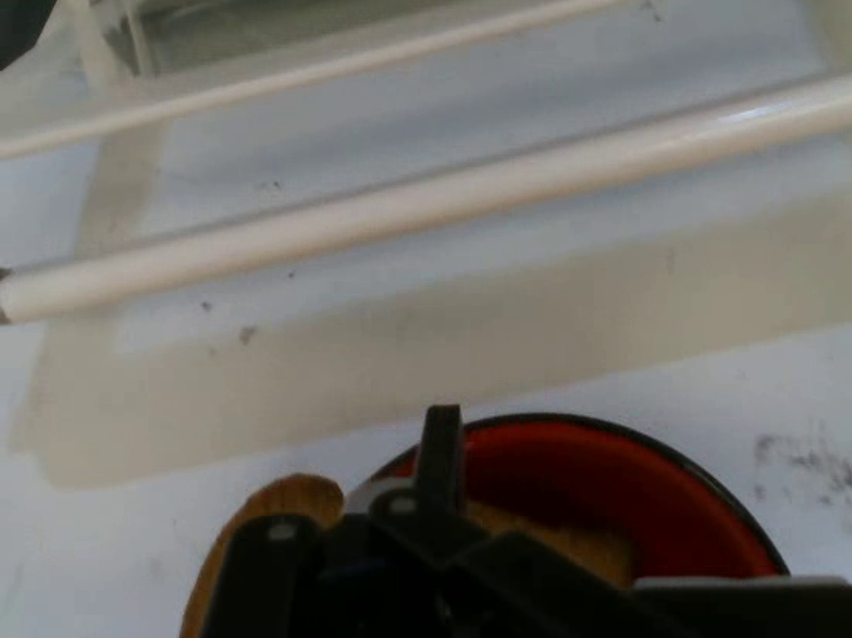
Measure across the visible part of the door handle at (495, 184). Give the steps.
Actual size ≈ 1.4 cm
Endpoints: (490, 162), (502, 209)
Size in the image = √((502 - 490)² + (209 - 162)²) = 49 px
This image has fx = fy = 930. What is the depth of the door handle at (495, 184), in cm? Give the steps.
Depth = focal length · actual size / size in the image = 930 · 1.4 / 49 = 26.6 cm
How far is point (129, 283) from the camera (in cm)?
29.0
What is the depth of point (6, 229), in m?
0.487
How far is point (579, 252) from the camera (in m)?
0.406
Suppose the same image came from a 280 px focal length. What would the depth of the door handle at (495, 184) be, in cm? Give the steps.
Depth = focal length · actual size / size in the image = 280 · 1.4 / 49 = 8.0 cm
